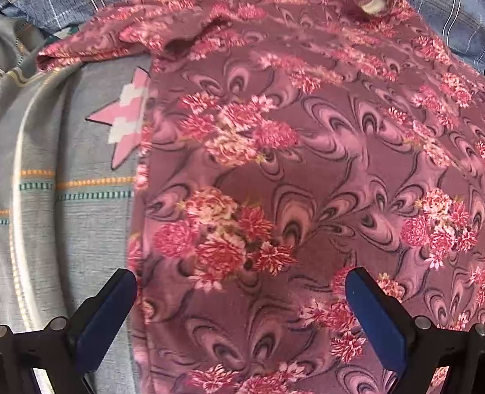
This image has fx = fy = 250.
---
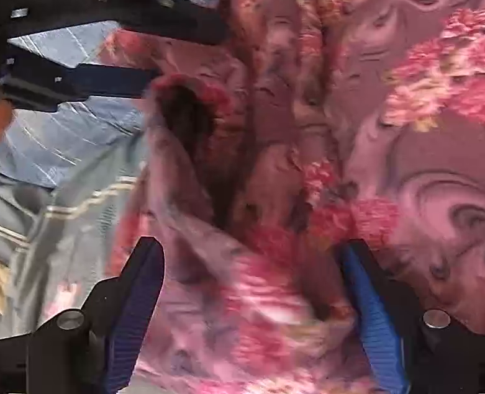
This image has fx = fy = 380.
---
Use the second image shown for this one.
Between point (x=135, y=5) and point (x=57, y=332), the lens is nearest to point (x=57, y=332).
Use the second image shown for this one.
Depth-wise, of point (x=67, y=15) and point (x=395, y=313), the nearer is point (x=395, y=313).
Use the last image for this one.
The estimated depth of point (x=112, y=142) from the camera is 0.466 m.
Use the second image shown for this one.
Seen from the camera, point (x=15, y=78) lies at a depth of 0.170 m.
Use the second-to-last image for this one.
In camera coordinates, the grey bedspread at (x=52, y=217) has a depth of 0.132 m.
